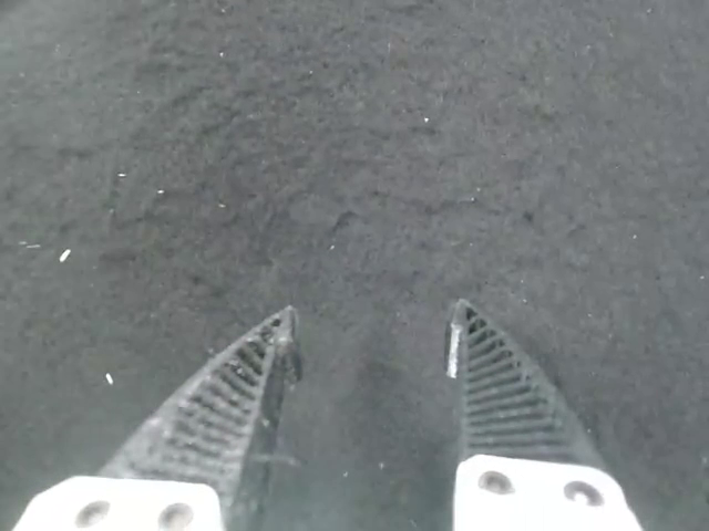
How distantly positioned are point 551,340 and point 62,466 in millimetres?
153

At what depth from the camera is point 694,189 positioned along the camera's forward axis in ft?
0.603

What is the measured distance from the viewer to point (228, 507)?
76 millimetres

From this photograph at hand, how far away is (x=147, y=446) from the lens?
8.5cm

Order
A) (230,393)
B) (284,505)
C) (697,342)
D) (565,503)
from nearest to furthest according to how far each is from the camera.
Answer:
(565,503) < (230,393) < (284,505) < (697,342)

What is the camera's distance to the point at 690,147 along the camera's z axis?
188 millimetres

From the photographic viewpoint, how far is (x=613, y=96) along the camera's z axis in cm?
19.1

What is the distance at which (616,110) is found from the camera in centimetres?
19.0

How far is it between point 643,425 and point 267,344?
125mm

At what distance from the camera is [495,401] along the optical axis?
0.097 m

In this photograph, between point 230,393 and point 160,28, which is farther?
point 160,28

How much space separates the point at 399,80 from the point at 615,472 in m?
0.149

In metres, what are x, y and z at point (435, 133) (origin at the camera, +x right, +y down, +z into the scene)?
(0.031, -0.045, 0.181)

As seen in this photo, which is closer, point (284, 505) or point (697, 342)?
point (284, 505)

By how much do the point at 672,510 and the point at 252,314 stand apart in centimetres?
14.4

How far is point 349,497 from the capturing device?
0.486 feet

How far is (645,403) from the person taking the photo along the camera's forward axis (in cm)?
16.2

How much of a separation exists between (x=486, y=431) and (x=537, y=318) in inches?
3.37

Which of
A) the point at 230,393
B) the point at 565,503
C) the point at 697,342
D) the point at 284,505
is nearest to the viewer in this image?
the point at 565,503

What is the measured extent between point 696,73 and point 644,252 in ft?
0.268

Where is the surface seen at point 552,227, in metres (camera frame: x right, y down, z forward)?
(0.071, -0.011, 0.175)

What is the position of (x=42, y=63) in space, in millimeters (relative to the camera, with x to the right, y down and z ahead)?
(-108, -68, 177)
